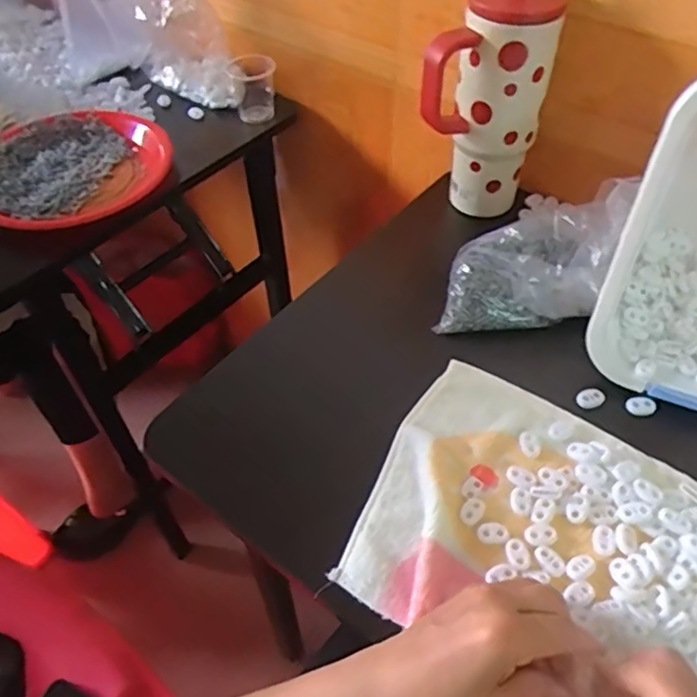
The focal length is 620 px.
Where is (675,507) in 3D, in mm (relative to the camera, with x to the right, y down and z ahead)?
(234, 114, 443)

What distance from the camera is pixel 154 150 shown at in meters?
0.770

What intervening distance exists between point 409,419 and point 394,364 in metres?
0.254

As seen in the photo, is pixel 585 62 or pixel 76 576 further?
pixel 76 576

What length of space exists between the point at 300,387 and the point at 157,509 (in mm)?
697

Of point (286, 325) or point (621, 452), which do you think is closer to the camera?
point (621, 452)

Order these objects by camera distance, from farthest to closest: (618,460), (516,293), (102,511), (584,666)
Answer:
(102,511) > (516,293) > (618,460) > (584,666)

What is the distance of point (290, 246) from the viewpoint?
1.037m

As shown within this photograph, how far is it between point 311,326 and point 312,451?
0.177 m

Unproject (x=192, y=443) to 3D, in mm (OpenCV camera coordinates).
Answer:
(-179, 109, 713)

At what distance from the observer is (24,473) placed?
52.87 inches

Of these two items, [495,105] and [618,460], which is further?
[495,105]

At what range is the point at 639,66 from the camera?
64.3 centimetres

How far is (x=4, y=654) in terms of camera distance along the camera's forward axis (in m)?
0.810

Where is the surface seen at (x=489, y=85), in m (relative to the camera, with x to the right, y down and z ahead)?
(0.132, -0.245, 0.581)

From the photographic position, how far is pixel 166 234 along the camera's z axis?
143.5 cm

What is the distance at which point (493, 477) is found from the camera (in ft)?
1.544

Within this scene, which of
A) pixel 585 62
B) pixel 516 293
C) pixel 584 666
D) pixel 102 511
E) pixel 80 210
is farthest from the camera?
pixel 102 511

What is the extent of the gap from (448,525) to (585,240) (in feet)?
0.923

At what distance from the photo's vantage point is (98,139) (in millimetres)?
834

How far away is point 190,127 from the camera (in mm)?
897

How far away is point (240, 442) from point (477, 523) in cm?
36.6

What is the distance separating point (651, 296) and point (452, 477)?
0.845 feet
